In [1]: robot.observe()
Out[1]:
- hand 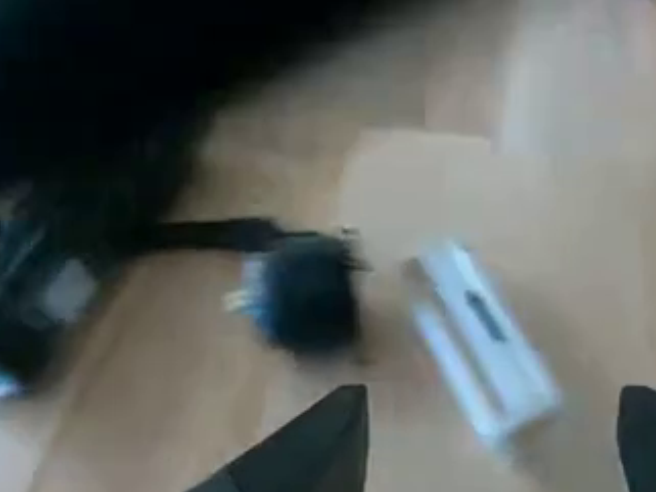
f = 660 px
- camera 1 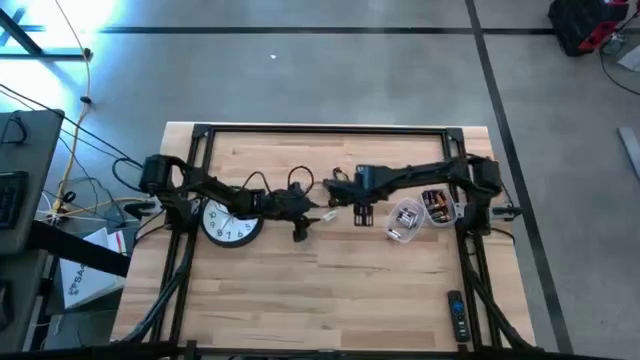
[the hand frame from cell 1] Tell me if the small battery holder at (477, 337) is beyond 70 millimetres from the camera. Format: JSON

{"estimate": true}

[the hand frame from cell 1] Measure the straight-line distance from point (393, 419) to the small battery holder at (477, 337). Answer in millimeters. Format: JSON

{"estimate_mm": 31}

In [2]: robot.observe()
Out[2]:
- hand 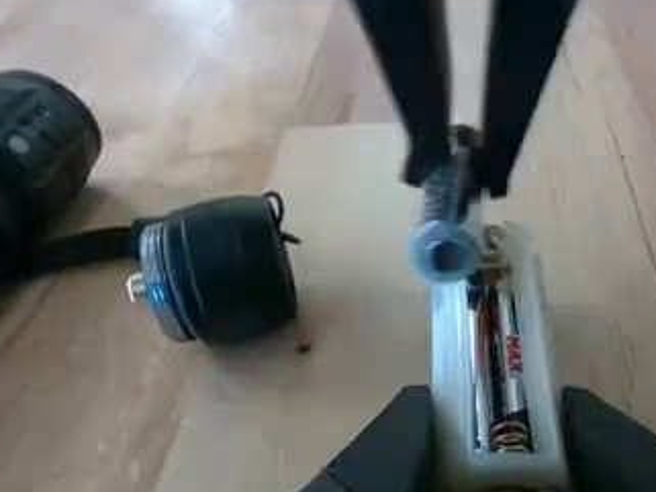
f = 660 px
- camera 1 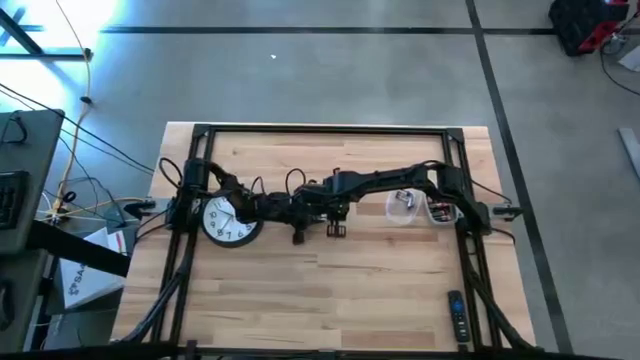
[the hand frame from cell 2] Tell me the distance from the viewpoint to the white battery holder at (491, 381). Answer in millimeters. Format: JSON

{"estimate_mm": 89}

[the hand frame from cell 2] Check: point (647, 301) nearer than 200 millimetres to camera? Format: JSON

{"estimate": true}

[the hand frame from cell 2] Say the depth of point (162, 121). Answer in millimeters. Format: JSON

{"estimate_mm": 213}

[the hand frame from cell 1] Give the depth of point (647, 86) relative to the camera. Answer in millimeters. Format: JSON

{"estimate_mm": 234}

